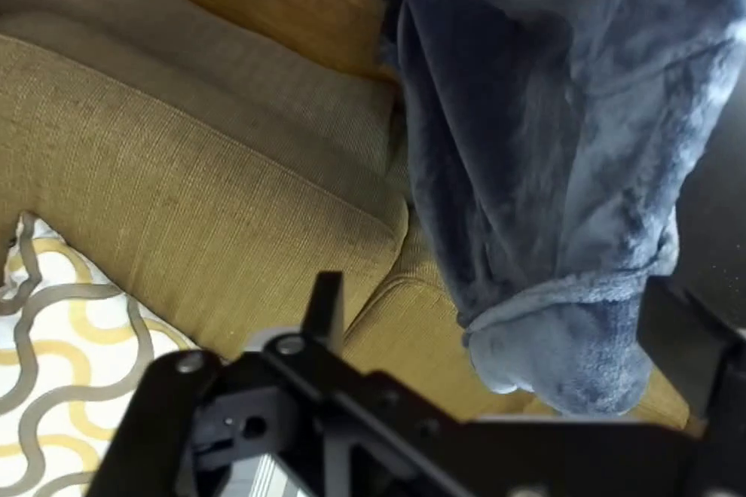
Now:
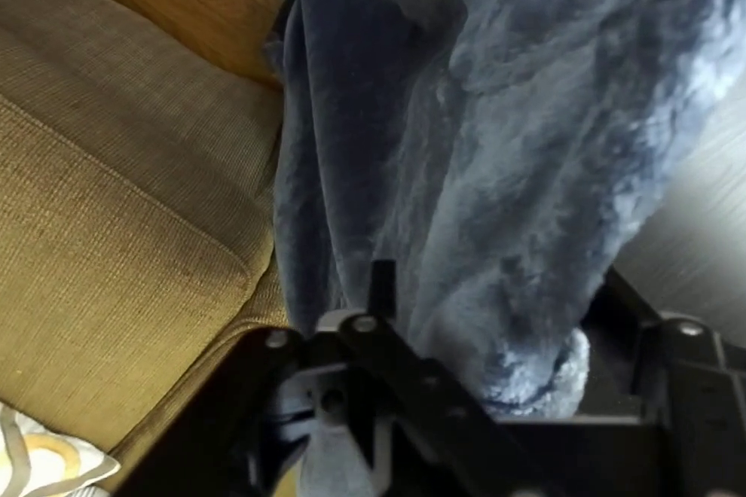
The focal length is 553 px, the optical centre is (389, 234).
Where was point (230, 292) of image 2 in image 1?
[384, 254]
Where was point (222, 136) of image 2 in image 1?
[351, 129]
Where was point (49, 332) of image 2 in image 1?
[255, 299]
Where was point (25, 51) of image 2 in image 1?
[212, 88]
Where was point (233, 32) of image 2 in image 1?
[343, 37]
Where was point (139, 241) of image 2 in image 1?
[314, 222]
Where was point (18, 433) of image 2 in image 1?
hidden
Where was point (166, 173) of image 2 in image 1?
[324, 166]
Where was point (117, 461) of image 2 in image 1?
hidden
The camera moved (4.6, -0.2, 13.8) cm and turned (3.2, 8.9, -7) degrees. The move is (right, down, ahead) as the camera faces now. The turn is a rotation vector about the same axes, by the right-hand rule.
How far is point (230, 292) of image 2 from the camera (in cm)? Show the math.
In image 1: (384, 254)
Lens distortion: small
With the camera's turn undone = (384, 254) rotated by (-3.2, -8.9, 7) degrees = (293, 279)
Disparity in x = 293 − 230 = 63 px
Pixels from centre = 293 − 389 = -96 px
Depth = (focal length × move right − pixels from centre × move ahead) ÷ disparity = (553 × 4.6 − (-96) × 13.8) ÷ 63 = (2543.8 − (-1324.8)) ÷ 63 = 3868.6 ÷ 63 = 61.4 cm
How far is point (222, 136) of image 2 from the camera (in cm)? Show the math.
In image 1: (351, 129)
Lens distortion: small
With the camera's turn undone = (351, 129) rotated by (-3.2, -8.9, 7) degrees = (276, 150)
Disparity in x = 276 − 222 = 54 px
Pixels from centre = 276 − 389 = -113 px
Depth = (focal length × move right − pixels from centre × move ahead) ÷ disparity = (553 × 4.6 − (-113) × 13.8) ÷ 54 = (2543.8 − (-1559.4)) ÷ 54 = 4103.2 ÷ 54 = 76.0 cm
